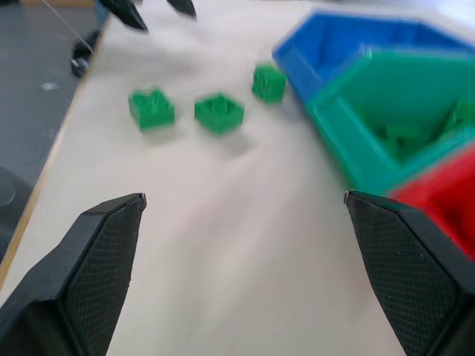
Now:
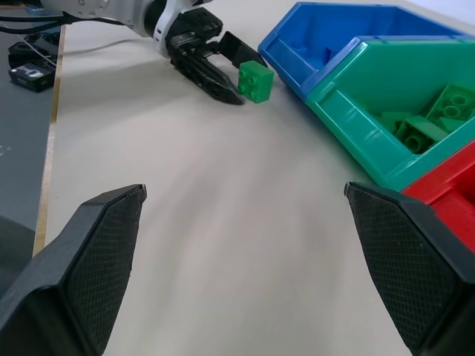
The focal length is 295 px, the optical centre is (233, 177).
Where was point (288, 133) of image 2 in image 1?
[288, 138]
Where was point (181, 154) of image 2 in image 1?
[180, 149]
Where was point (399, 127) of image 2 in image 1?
[403, 143]
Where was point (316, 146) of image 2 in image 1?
[313, 153]
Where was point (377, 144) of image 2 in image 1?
[365, 153]
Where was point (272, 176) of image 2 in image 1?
[262, 177]
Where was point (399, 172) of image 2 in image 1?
[381, 182]
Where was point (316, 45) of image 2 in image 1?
[333, 56]
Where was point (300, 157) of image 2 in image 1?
[294, 162]
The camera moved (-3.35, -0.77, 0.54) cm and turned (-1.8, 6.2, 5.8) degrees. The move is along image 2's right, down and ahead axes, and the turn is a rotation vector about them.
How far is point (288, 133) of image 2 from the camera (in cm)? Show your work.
In image 1: (288, 138)
Lens distortion: small
With the camera's turn undone = (288, 138) rotated by (1.8, -6.2, -5.8) degrees = (251, 125)
Parallax in x = 251 - 288 = -37 px
Pixels from centre = 251 - 233 = 18 px
Depth = (focal length · move right - pixels from centre · move ahead) / parallax = (295 · (-3.35) - 18 · 0.54) / (-37) = (-988.25 - 9.72) / (-37) = -997.97 / (-37) = 27.0 cm
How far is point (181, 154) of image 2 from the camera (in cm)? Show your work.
In image 1: (180, 149)
Lens distortion: small
With the camera's turn undone = (180, 149) rotated by (1.8, -6.2, -5.8) degrees = (143, 146)
Parallax in x = 143 - 181 = -38 px
Pixels from centre = 143 - 233 = -90 px
Depth = (focal length · move right - pixels from centre · move ahead) / parallax = (295 · (-3.35) - (-90) · 0.54) / (-38) = (-988.25 - (-48.6)) / (-38) = -939.65 / (-38) = 24.7 cm
